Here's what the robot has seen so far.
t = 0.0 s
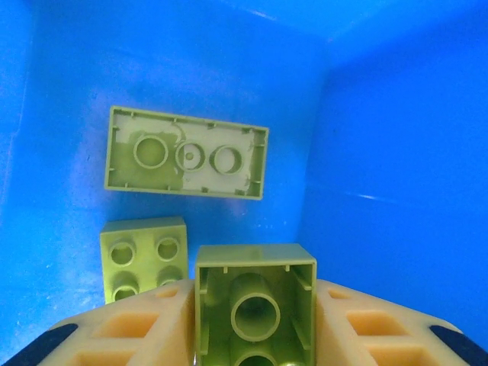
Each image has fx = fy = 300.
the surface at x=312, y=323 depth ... 0.078 m
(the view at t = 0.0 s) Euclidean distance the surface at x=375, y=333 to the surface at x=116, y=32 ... 0.138 m
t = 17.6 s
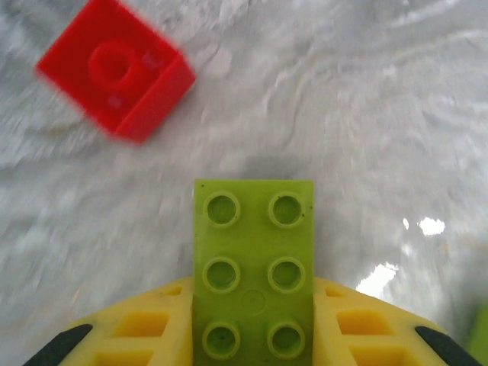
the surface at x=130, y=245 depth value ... 0.107 m
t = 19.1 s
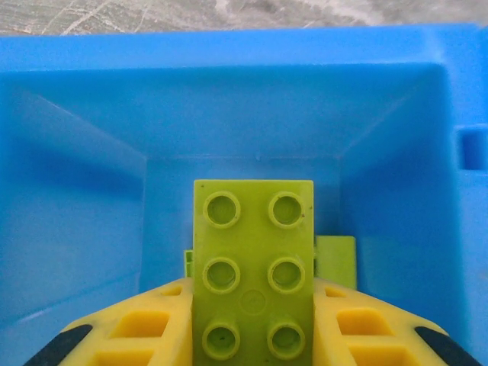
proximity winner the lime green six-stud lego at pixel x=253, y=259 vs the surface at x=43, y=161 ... the lime green six-stud lego at pixel x=253, y=259
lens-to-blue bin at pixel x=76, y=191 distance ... 0.127 m
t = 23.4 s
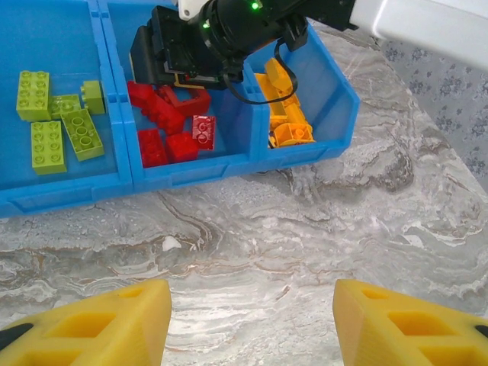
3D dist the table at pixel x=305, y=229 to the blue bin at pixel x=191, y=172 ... 0.177 m
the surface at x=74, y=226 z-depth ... 0.336 m
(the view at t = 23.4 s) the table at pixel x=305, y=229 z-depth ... 0.415 m
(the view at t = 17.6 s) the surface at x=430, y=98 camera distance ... 0.103 m
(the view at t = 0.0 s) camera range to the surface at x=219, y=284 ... 0.086 m
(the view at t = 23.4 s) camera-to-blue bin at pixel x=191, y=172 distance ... 0.352 m
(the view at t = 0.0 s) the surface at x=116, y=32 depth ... 0.121 m
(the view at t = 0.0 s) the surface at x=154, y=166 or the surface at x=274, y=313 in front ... the surface at x=274, y=313
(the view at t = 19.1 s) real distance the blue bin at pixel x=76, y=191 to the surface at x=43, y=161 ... 0.022 m
